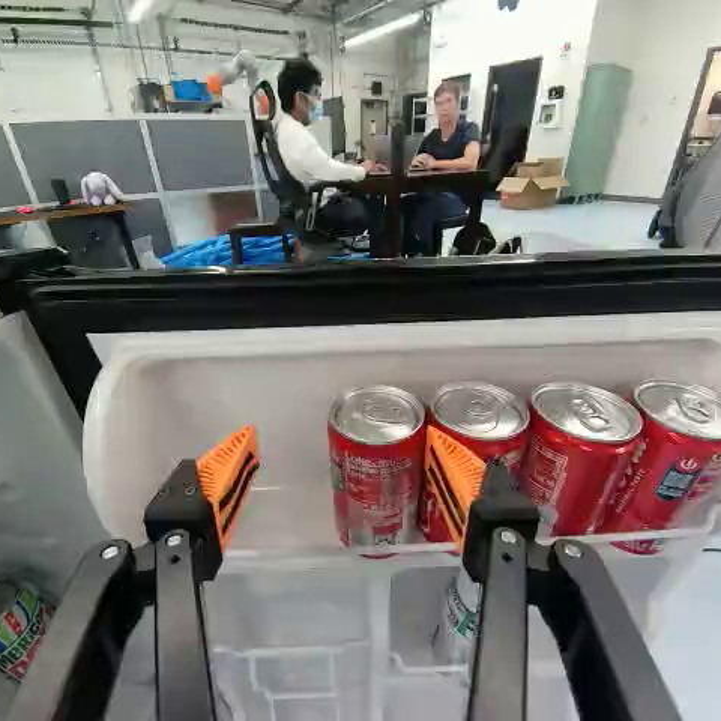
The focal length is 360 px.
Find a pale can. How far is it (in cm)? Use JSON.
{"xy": [376, 424], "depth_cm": 19.6}
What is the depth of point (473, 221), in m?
2.422
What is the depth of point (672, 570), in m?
0.251
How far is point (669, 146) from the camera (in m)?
5.393
